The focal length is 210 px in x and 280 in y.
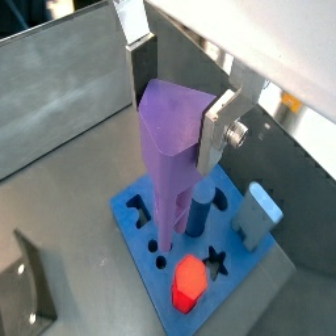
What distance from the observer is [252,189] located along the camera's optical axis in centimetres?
30.4

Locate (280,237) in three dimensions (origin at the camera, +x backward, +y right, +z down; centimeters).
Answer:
(-41.8, 23.9, 10.6)

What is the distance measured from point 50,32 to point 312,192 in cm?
61.2

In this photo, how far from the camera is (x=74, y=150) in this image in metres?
0.52

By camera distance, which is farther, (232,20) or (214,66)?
(214,66)

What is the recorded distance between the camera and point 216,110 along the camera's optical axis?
107mm

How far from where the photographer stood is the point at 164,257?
1.187 feet

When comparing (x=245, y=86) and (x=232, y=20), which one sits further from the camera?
(x=245, y=86)

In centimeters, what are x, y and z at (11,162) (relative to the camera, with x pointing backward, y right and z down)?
(-48.2, -36.4, -1.0)

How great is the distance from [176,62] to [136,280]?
1.350 feet

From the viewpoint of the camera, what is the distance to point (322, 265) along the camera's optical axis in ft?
1.19

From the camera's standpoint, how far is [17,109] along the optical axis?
48.0 centimetres

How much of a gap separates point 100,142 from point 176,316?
1.189 ft

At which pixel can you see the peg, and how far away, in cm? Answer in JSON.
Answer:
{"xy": [168, 144], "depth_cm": 12.6}

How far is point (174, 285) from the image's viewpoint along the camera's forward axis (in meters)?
0.27

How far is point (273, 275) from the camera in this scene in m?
0.40

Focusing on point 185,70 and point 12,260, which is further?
point 185,70

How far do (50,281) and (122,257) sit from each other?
0.455 ft
